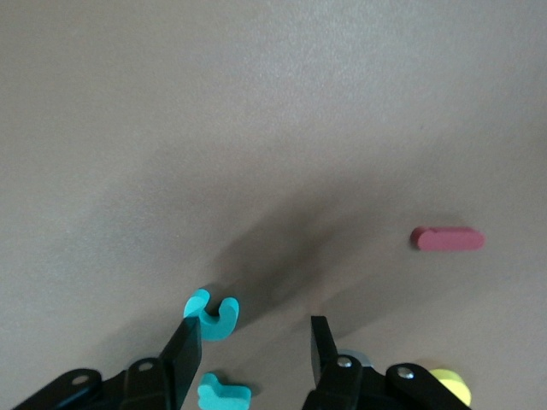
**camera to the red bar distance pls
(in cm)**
14.2 cm.

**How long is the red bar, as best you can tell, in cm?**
3.1 cm.

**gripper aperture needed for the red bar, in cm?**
1.1 cm.

